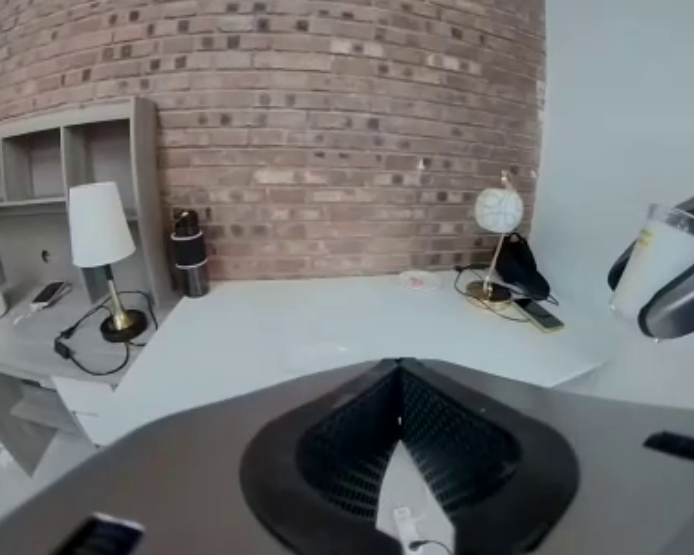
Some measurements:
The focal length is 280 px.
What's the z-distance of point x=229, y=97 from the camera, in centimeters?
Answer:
70.5
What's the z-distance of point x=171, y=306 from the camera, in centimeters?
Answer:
81.5
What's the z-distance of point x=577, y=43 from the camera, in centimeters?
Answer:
54.8
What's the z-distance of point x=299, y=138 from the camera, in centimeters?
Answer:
77.7
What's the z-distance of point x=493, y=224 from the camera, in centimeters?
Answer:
64.4
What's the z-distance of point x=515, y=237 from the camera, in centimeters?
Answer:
93.8
